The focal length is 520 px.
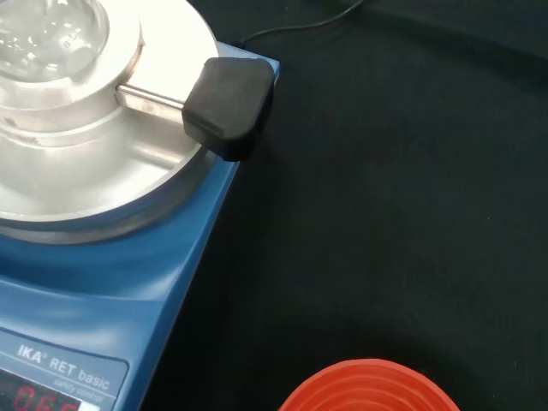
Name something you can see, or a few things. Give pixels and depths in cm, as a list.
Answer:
- black clamp knob (229,106): 20.2 cm
- stand (368,390): 24.0 cm

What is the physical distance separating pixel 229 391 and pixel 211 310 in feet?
0.143

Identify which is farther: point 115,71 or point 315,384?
point 315,384

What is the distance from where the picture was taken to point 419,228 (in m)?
0.313

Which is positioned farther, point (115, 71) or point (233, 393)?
point (233, 393)

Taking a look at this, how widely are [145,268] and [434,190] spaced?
183mm

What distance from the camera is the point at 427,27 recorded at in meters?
0.378

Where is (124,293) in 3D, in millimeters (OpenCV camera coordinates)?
(-67, 39, 232)

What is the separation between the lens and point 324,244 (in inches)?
12.10

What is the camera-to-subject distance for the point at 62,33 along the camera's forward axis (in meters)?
0.210

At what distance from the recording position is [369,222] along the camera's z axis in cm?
31.4

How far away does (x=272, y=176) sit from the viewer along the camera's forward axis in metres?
0.325

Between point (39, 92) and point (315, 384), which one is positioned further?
point (315, 384)

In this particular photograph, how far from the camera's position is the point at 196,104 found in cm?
20.3

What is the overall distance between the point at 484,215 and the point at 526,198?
0.099ft

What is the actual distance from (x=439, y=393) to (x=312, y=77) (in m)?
0.217

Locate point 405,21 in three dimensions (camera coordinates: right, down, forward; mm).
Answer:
(93, -133, 380)

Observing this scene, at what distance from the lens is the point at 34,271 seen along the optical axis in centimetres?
23.4
